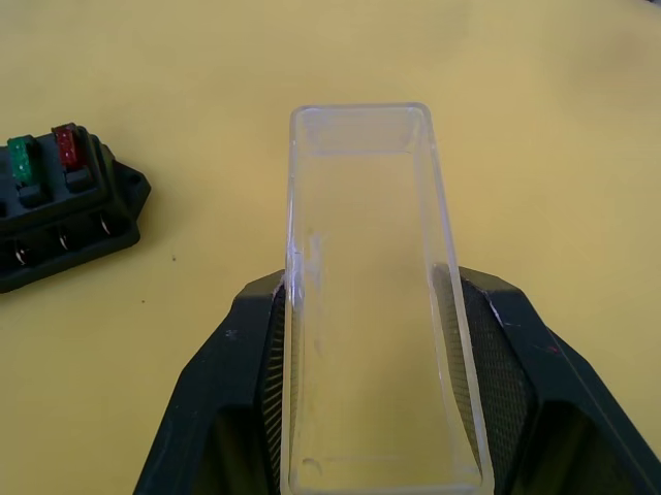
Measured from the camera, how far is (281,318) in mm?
76

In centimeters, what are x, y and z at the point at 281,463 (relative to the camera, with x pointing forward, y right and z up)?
(6.9, -0.8, -3.7)

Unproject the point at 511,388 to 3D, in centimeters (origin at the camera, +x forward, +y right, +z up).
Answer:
(6.2, 2.9, -2.2)

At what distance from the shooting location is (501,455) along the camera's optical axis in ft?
0.21

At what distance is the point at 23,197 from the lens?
0.13 m

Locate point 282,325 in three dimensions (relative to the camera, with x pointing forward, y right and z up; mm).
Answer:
(75, -8, -15)

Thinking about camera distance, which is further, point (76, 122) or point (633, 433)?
point (76, 122)

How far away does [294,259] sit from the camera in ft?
0.27

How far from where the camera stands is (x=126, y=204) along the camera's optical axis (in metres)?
0.15

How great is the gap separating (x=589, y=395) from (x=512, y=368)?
11 millimetres

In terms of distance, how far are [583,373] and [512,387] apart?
0.035ft

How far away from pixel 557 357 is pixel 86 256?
5.84 inches

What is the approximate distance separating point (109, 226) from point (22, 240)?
0.087ft

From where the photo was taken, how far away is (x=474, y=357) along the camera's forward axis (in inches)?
2.99

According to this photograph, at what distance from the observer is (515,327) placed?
6.7 centimetres

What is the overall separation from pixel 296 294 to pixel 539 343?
4.4cm

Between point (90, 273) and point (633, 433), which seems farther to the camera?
point (90, 273)

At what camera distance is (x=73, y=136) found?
0.455 feet

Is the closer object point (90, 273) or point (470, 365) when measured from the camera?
point (470, 365)

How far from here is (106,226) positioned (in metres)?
0.14
